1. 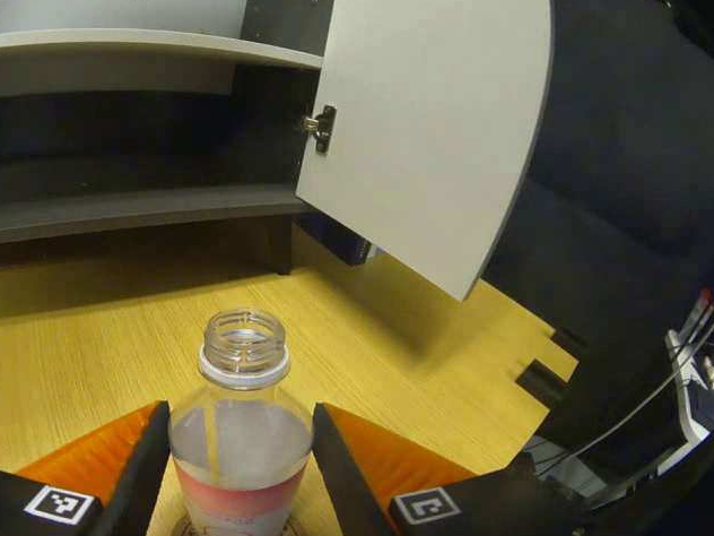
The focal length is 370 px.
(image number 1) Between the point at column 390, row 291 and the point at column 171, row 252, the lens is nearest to the point at column 171, row 252.
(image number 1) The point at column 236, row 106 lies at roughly 49.0 centimeters from the camera.
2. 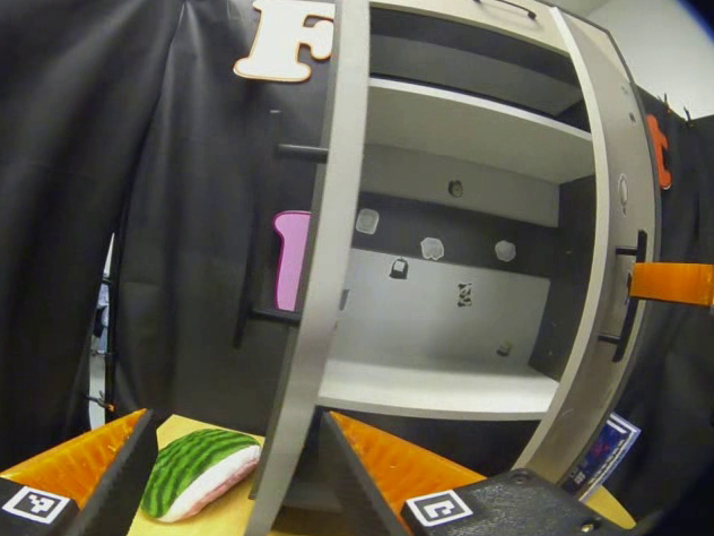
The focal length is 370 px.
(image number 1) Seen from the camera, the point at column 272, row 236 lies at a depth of 41.3 centimeters.
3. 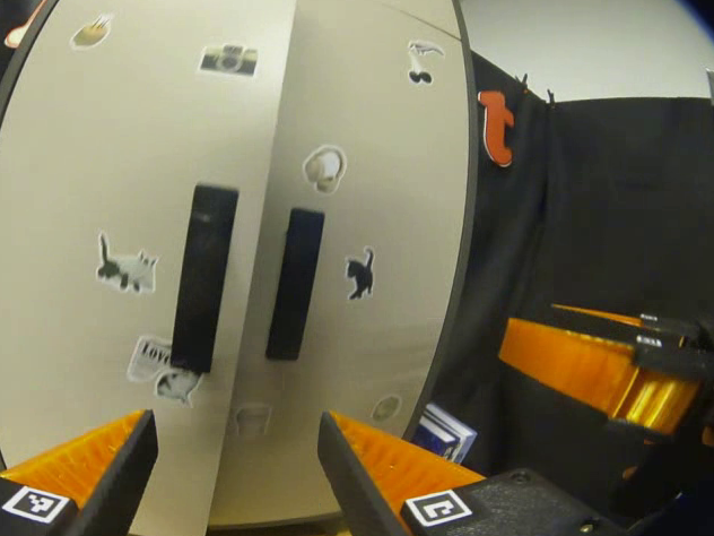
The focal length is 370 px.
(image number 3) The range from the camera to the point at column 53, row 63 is 16.2 centimeters.
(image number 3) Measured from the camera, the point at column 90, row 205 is 19.6 centimeters away.
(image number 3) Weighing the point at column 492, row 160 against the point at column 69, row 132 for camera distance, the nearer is the point at column 69, row 132.
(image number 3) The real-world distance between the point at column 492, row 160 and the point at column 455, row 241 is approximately 52.4 centimeters.
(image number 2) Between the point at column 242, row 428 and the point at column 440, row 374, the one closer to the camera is the point at column 440, row 374.
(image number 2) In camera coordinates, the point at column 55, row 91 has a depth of 33.9 centimeters.
